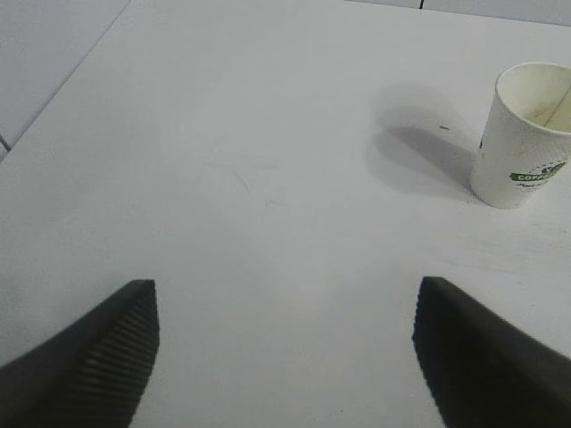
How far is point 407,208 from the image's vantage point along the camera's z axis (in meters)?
0.440

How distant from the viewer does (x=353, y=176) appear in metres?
0.467

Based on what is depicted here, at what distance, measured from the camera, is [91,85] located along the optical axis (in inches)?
21.84

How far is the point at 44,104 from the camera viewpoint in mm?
538

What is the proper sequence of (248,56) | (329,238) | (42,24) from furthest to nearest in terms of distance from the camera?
1. (248,56)
2. (42,24)
3. (329,238)

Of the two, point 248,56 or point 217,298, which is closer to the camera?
point 217,298

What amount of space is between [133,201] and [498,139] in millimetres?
332

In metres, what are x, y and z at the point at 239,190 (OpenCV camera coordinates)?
(-0.051, -0.011, 0.455)

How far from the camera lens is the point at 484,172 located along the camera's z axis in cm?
41.4

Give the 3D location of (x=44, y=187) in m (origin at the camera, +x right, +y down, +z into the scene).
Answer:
(-0.244, -0.014, 0.459)

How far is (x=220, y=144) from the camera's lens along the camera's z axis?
0.493m

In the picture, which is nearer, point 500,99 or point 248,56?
point 500,99

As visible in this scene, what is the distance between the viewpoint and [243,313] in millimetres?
374

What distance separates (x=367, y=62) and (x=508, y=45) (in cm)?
19.3

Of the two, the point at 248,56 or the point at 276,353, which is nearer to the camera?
the point at 276,353

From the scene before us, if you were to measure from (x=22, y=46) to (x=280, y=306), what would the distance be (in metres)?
0.388

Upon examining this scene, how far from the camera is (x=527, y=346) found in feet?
0.283

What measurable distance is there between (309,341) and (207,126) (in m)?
0.267

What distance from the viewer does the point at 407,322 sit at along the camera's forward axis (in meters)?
0.369

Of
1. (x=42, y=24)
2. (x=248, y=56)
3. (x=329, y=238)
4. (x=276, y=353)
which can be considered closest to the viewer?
(x=276, y=353)

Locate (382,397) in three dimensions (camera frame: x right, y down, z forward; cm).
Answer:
(6.6, 14.1, 33.4)

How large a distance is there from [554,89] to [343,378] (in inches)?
11.75

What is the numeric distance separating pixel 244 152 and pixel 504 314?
286 millimetres
